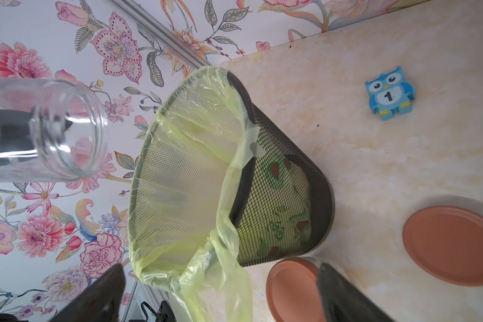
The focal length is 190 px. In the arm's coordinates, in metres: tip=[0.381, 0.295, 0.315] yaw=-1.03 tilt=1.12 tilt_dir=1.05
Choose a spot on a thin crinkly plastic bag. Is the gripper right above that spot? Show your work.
Thin crinkly plastic bag: at (228, 281)
Where the gripper would land: (364, 272)
Offset right in the picture ≈ -0.026 m
Offset up in the picture ≈ -0.004 m
Picture right, in the arm's axes = (cos(yaw), sin(yaw)) = (cos(-1.03), sin(-1.03)) = (0.515, -0.857)
Picture up, in the arm's axes = (-sin(yaw), cos(yaw)) = (0.857, 0.515)
Move = offset right × picture right + offset up × picture up = -0.026 × (0.515, -0.857) + (-0.004) × (0.857, 0.515) = (-0.017, 0.020) m
Goal = tip + move = (0.381, 0.295) + (-0.017, 0.020) = (0.364, 0.315) m
Distance to move = √((-0.017)² + 0.020²) = 0.026 m
Lined up (within 0.02 m)? 0.026 ≥ 0.02, so no
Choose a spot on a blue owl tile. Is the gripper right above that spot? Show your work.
Blue owl tile: at (390, 93)
Where the gripper would land: (364, 272)
Offset right in the picture ≈ 0.100 m
Offset up in the picture ≈ 0.233 m
Picture right, in the arm's axes = (cos(yaw), sin(yaw)) = (cos(-1.03), sin(-1.03)) = (0.515, -0.857)
Picture up, in the arm's axes = (-sin(yaw), cos(yaw)) = (0.857, 0.515)
Move = offset right × picture right + offset up × picture up = 0.100 × (0.515, -0.857) + 0.233 × (0.857, 0.515) = (0.251, 0.034) m
Goal = tip + move = (0.381, 0.295) + (0.251, 0.034) = (0.632, 0.329) m
Distance to move = √(0.251² + 0.034²) = 0.253 m
Lined up (within 0.02 m)? 0.253 ≥ 0.02, so no
